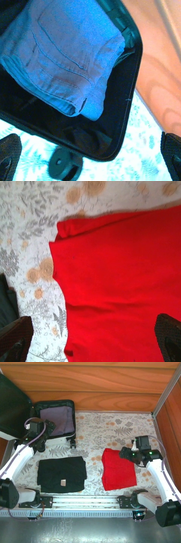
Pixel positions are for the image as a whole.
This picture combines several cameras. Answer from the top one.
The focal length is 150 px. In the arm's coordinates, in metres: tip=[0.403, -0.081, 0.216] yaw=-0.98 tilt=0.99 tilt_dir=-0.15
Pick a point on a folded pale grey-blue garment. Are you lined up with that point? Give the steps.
Folded pale grey-blue garment: pixel (62, 56)
Spot straight below the gripper: (28, 132)
Gap right in the picture ≈ 0.073 m
Gap up in the picture ≈ 0.129 m
Picture right, in the arm's axes = (cos(yaw), sin(yaw)) = (cos(-0.98), sin(-0.98)) = (0.557, -0.830)
Picture up, in the arm's axes = (-sin(yaw), cos(yaw)) = (0.830, 0.557)
Move = gap right × picture right + gap up × picture up = 0.073 × (0.557, -0.830) + 0.129 × (0.830, 0.557) = (0.148, 0.011) m
Goal = tip + move = (0.403, -0.081) + (0.148, 0.011) = (0.551, -0.070) m
Distance to move = √(0.148² + 0.011²) = 0.148 m
Lined up (within 0.02 m)? 0.148 ≥ 0.02, so no
